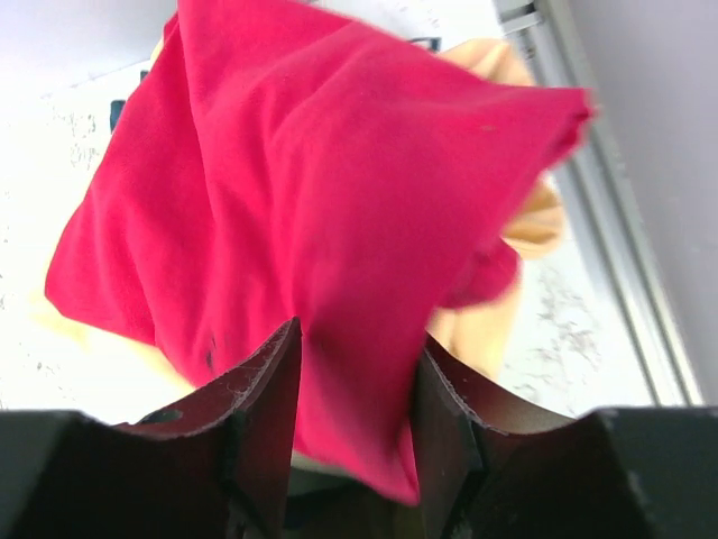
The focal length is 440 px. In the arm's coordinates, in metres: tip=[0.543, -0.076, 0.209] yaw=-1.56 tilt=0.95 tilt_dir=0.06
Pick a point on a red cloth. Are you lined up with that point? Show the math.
Red cloth: pixel (305, 167)
Where the gripper would land, going straight down: (351, 331)
Error right in the image ~ -0.014 m
Error up in the image ~ 0.054 m
Image right, in the arm's axes = (cos(yaw), sin(yaw)) = (cos(-1.56), sin(-1.56)) = (0.011, -1.000)
Image up, in the arm's axes = (-sin(yaw), cos(yaw)) = (1.000, 0.011)
Move = error right * image right + error up * image up = -0.014 * (0.011, -1.000) + 0.054 * (1.000, 0.011) = (0.054, 0.015) m
Target = tip + move = (0.543, -0.076) + (0.054, 0.015) = (0.597, -0.061) m
Distance to move = sqrt(0.054**2 + 0.015**2) = 0.056 m
Lined up (within 0.02 m)? 0.056 >= 0.02, so no
